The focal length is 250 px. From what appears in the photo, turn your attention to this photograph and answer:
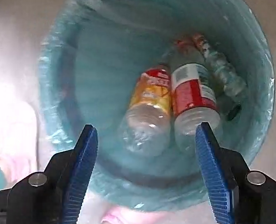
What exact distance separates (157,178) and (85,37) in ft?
0.60

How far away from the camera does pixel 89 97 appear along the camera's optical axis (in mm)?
328

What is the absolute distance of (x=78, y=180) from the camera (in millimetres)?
95

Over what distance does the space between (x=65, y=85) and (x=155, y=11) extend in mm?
143

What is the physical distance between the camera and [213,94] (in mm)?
349

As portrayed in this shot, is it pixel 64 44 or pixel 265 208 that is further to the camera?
pixel 64 44

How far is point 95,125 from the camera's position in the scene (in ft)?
1.07

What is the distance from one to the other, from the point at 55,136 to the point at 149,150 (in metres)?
0.13

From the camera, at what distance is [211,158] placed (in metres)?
0.10

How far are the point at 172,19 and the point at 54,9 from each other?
0.41 m

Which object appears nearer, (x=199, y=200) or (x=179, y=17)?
(x=199, y=200)

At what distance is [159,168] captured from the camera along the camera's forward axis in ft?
1.01

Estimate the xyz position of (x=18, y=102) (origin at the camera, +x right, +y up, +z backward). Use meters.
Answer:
(-0.351, 0.018, -0.693)

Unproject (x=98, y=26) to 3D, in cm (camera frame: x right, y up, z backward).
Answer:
(-4.7, 10.0, -28.7)

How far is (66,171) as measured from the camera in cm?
9.0

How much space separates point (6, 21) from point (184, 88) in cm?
64.7

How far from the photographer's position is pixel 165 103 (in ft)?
1.17

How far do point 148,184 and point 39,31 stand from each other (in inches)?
21.61

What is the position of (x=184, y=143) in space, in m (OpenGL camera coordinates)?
(0.062, -0.044, -0.339)

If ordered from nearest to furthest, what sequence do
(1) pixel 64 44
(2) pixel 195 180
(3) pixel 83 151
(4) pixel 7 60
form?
(3) pixel 83 151
(2) pixel 195 180
(1) pixel 64 44
(4) pixel 7 60

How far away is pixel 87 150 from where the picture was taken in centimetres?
10.7

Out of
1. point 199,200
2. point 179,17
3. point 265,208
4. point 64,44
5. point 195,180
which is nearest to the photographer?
point 265,208

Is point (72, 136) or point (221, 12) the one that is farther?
point (72, 136)
